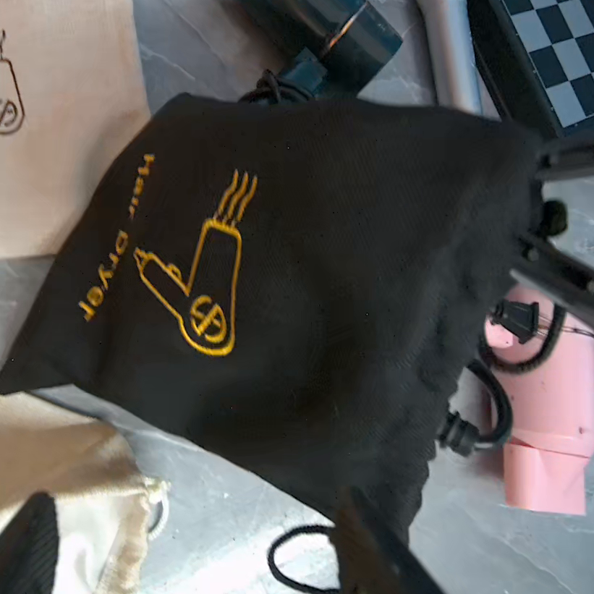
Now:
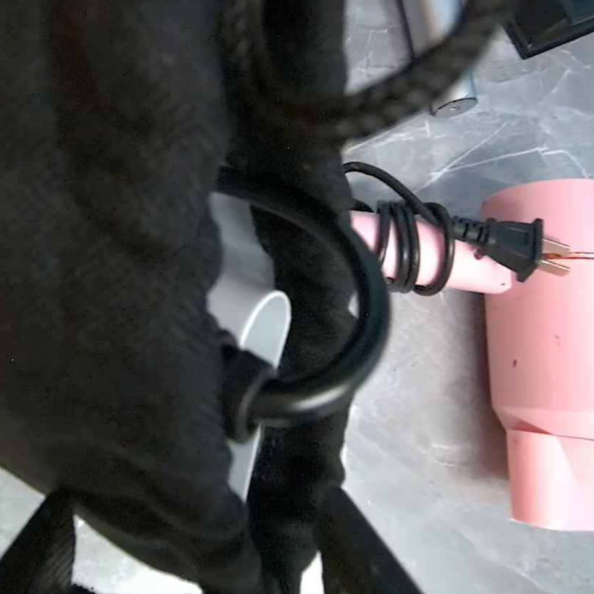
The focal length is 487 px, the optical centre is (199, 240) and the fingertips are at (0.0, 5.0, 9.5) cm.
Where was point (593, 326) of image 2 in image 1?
[566, 377]
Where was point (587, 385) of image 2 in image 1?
[560, 417]
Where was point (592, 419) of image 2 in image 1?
[561, 439]
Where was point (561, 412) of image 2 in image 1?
[541, 433]
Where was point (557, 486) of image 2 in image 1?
[535, 482]
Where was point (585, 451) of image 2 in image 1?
[555, 460]
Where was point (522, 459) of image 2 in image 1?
[514, 464]
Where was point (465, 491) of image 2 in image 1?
[470, 484]
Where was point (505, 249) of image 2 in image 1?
[513, 321]
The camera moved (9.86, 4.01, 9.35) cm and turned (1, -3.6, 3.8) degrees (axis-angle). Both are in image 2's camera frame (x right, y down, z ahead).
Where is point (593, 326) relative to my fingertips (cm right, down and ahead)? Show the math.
Match in image 1: (566, 377)
Lens distortion: small, but non-square pixels can throw off triangulation
Depth ≈ 22.7 cm
Right of the camera ≈ 18.4 cm
Down from the camera ≈ 3.8 cm
From the fingertips = (right, down, depth) − fingertips = (18.4, 3.8, 22.7) − (0.0, 5.0, 9.5) = (18.4, -1.2, 13.2) cm
Would the fingertips close on that exact spot? no
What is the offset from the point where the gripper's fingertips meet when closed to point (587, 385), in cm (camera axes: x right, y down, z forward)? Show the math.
Match in image 1: (560, 417)
Lens distortion: small
Without the rotation = (560, 417) rotated by (-1, 3.6, -3.8) degrees = (624, 409)
Parallax in x = 624 − 587 = 37 px
Pixels from centre = 624 − 199 = 425 px
Depth = (focal length × move right − pixels from centre × move ahead) / parallax = (487 × 9.86 − 425 × 9.35) / 37 = (4801.82 − 3973.75) / 37 = 828.07 / 37 = 22.4 cm
Right of the camera ≈ 17.9 cm
Down from the camera ≈ 6.3 cm
From the fingertips = (right, down, depth) − fingertips = (17.9, 6.3, 22.4) − (0.0, 5.0, 9.5) = (17.9, 1.3, 12.9) cm
Would the fingertips close on that exact spot? no
